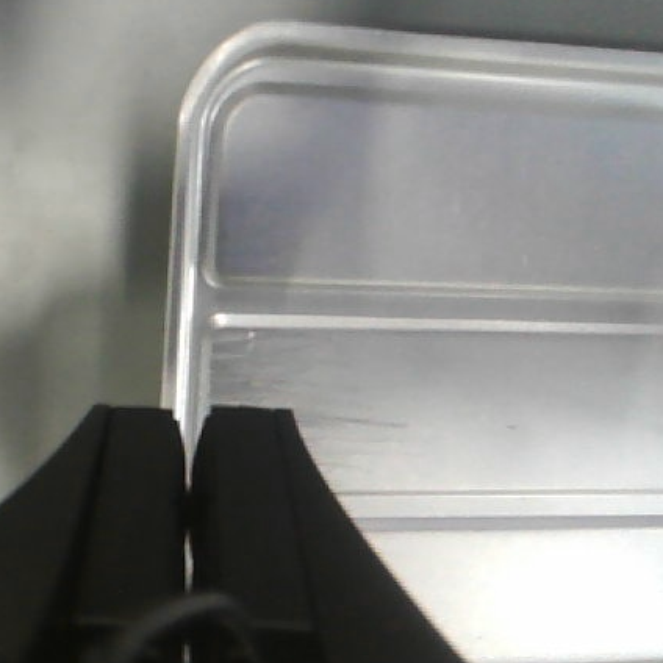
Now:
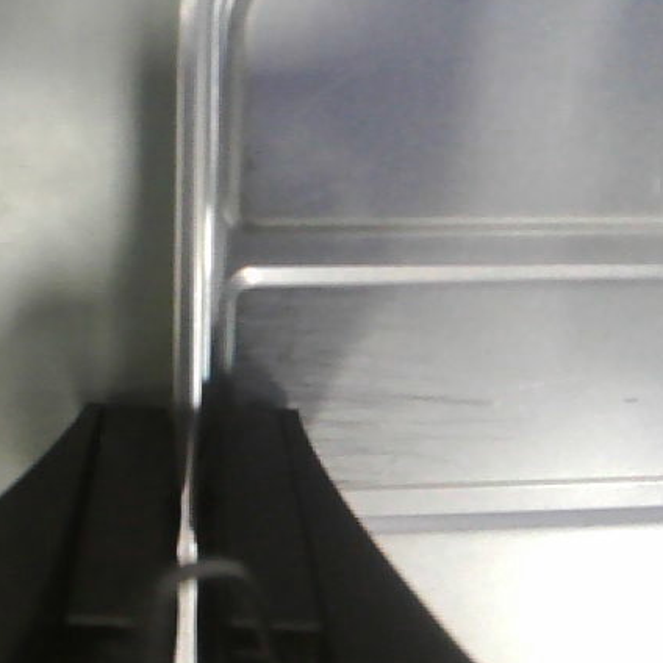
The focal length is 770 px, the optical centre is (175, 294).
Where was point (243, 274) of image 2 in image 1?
[215, 317]
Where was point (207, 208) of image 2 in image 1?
[191, 265]
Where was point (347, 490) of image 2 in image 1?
hidden
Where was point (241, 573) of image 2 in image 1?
on the gripper
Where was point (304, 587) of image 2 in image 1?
on the gripper
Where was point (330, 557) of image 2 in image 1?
on the gripper
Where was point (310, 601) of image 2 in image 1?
on the gripper
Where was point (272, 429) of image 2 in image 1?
on the gripper
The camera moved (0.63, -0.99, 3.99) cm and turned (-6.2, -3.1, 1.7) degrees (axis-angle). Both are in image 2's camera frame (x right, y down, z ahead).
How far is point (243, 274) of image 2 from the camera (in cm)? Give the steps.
Same point in image 1: (215, 317)
Lens distortion: small
With the camera's turn undone = (215, 317) rotated by (6.2, 3.1, -1.7) degrees = (257, 232)
Disparity in y = 232 − 274 = -42 px
Pixels from centre = 232 − 294 = -62 px
Depth = (focal length × move down − pixels from centre × move ahead) / disparity = (770 × (-0.99) − (-62) × 3.99) / (-42) = (-762.3 − (-247.38)) / (-42) = -514.92 / (-42) = 12.3 cm
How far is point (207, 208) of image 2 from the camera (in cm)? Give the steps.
Same point in image 1: (191, 265)
Lens distortion: small
With the camera's turn undone = (191, 265) rotated by (6.2, 3.1, -1.7) degrees = (231, 180)
Disparity in y = 180 − 208 = -28 px
Pixels from centre = 180 − 294 = -114 px
Depth = (focal length × move down − pixels from centre × move ahead) / disparity = (770 × (-0.99) − (-114) × 3.99) / (-28) = (-762.3 − (-454.86)) / (-28) = -307.44 / (-28) = 11.0 cm
